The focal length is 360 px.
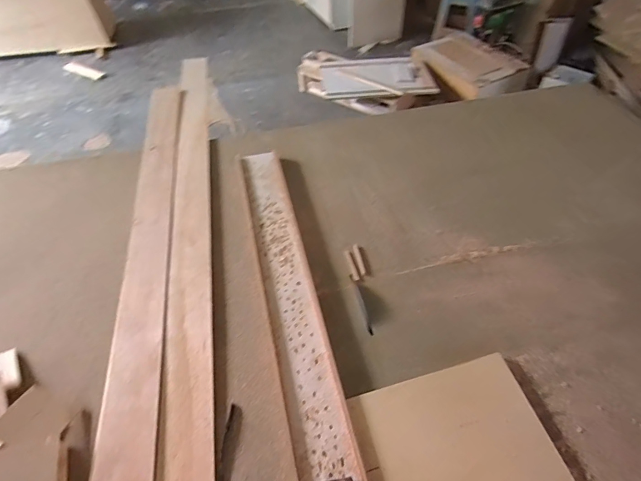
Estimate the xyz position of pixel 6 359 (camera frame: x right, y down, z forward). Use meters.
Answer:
(-0.575, 0.221, 0.713)

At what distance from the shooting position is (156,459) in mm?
590

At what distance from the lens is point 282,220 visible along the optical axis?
920 millimetres

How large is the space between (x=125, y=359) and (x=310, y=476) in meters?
0.40

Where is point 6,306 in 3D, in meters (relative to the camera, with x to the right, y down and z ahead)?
(-0.631, 0.137, 0.791)

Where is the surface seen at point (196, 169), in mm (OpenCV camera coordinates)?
(-336, -193, 1062)

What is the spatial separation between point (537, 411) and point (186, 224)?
850mm

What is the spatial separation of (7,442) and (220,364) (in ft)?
1.07

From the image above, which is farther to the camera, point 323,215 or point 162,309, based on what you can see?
point 323,215

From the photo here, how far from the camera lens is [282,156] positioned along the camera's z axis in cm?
111.4

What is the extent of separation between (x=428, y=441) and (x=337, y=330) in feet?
0.84

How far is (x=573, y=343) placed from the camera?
0.67 m

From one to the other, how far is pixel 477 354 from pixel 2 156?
9.027 ft

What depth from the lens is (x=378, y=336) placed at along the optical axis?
0.72 meters

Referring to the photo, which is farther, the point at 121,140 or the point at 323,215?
the point at 121,140

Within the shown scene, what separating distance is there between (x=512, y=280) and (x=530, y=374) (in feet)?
0.71

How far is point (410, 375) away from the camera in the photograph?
26.35 inches

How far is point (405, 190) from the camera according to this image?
984 mm

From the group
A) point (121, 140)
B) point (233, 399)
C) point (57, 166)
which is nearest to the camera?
point (233, 399)

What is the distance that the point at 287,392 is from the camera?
645mm

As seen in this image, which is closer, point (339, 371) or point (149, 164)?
point (339, 371)

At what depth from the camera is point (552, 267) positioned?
0.80 meters

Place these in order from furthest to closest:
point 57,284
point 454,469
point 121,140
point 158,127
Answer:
point 121,140, point 158,127, point 57,284, point 454,469
